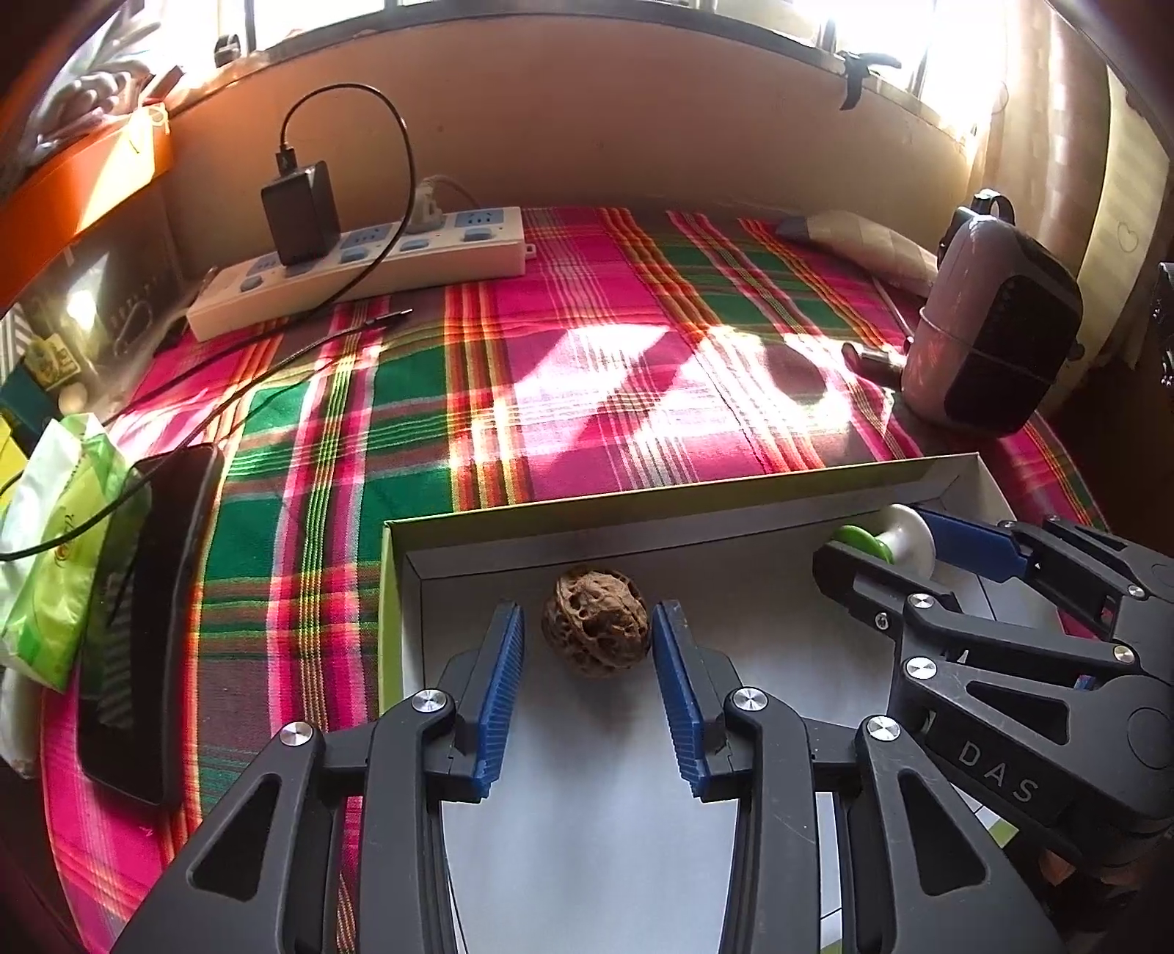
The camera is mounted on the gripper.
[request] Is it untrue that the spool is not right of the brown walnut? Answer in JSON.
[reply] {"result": "yes"}
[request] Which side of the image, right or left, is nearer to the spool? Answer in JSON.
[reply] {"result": "right"}
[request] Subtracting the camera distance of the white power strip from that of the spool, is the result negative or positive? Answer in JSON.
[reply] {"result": "negative"}
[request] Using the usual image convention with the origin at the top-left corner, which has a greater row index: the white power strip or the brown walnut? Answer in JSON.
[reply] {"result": "the brown walnut"}
